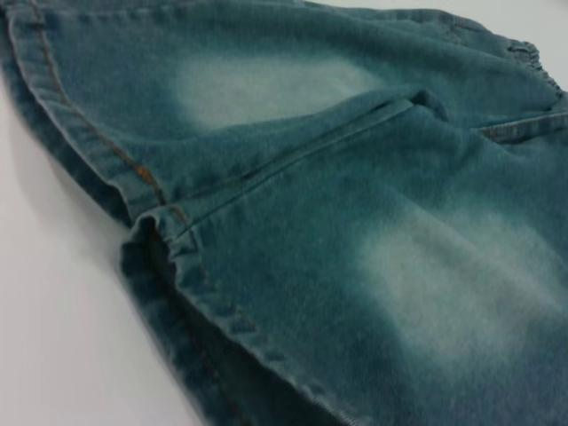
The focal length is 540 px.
Need depth of the leg hem at (134, 173) from the camera. (in centimeters) A rough figure will do. Answer: 23 centimeters
Need depth of pixel (165, 43) from the camera. (in centimeters) A rough figure will do. Answer: 34 centimeters
Need depth of pixel (453, 382) from the camera. (in centimeters) A rough figure will do. Answer: 25 centimeters
Need depth of pixel (90, 221) from the camera. (in centimeters) A rough figure will do. Answer: 24 centimeters
Need depth of pixel (474, 217) from the camera. (in centimeters) A rough figure will do. Answer: 34 centimeters
Need depth of pixel (496, 351) from the camera. (in centimeters) A rough figure will do. Answer: 28 centimeters
